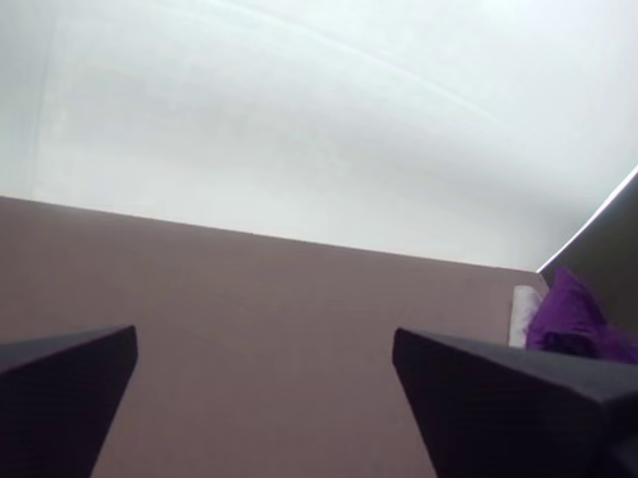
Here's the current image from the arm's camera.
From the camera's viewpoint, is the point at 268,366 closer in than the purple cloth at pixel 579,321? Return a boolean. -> true
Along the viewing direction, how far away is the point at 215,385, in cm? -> I'd estimate 37.5 centimetres.
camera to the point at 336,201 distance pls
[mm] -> Close to 718 millimetres.
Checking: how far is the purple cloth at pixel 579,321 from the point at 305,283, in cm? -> Just about 45.4 centimetres.
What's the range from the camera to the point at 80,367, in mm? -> About 74 millimetres from the camera.
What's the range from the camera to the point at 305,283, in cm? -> The camera is 52.1 centimetres from the point at 305,283.
